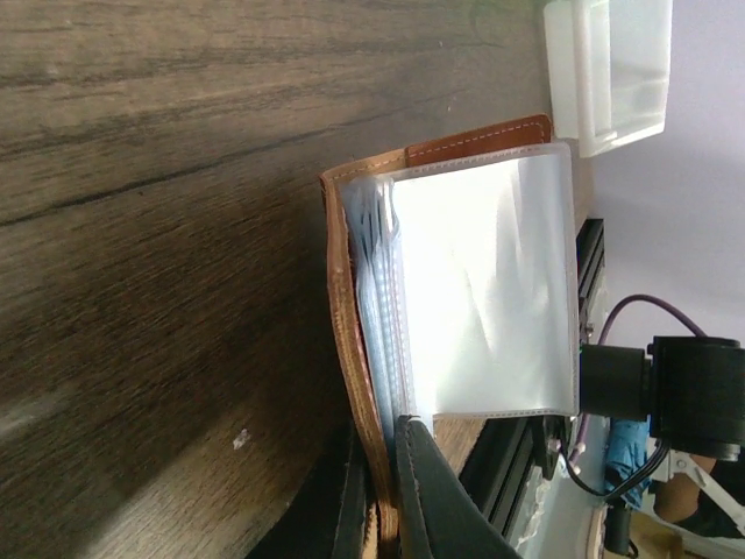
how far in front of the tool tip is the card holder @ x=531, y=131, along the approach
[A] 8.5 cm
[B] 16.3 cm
[A] 8.5 cm
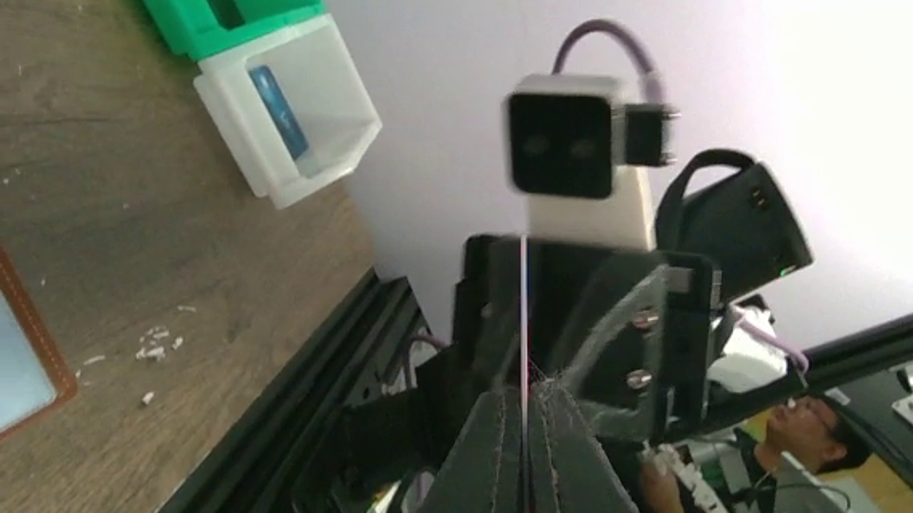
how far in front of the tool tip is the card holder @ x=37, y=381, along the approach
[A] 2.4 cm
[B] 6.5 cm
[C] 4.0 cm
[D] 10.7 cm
[D] 10.7 cm
